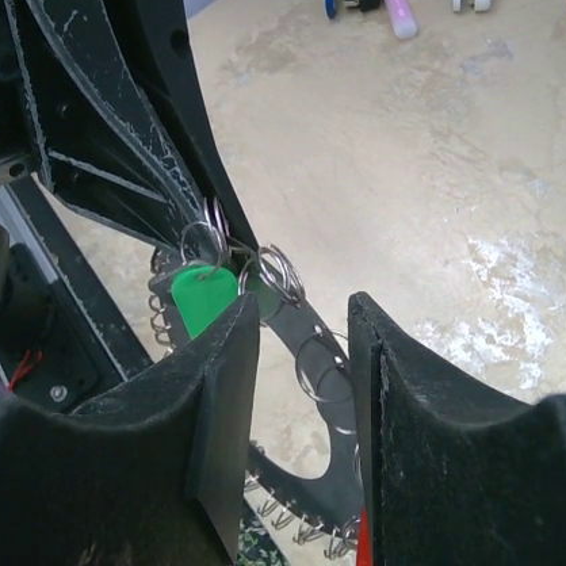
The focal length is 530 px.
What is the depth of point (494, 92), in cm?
51.8
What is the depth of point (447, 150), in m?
0.497
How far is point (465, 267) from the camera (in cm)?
43.6
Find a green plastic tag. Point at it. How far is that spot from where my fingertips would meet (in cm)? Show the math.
Where the fingertips would meet: pixel (295, 304), depth ≈ 15.0 cm
Green plastic tag: pixel (202, 294), depth ≈ 17.8 cm
Ahead = object depth - fingertip depth = 17.8 - 15.0 = 2.8 cm
Right of the fingertips ≈ -3.2 cm
Down from the fingertips ≈ 0.0 cm
Total distance = sqrt(ahead^2 + right^2 + down^2) = sqrt(2.8^2 + (-3.2)^2 + 0.0^2) = 4.3 cm
